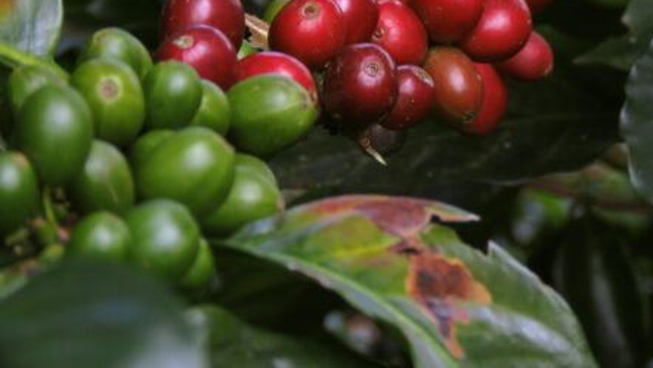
Not the length, the width: how wide is the coffee cherry at (x=55, y=133)? I need it in millimeters. 15 millimetres.
